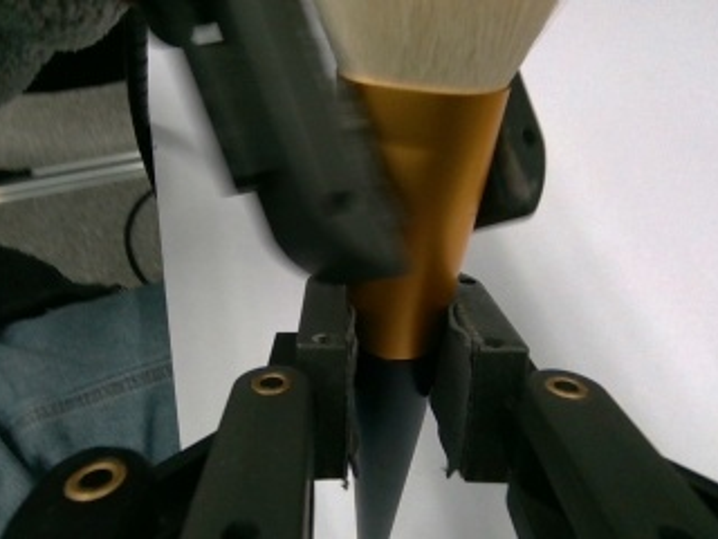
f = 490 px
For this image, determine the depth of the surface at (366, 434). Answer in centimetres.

10.0 centimetres

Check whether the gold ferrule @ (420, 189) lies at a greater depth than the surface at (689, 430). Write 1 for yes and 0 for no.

0

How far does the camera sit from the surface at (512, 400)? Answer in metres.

0.073 metres

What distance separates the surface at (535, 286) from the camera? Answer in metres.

0.238 metres

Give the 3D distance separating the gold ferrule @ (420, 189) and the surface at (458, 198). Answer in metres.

0.005 metres

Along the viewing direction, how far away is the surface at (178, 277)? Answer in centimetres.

23.7 centimetres

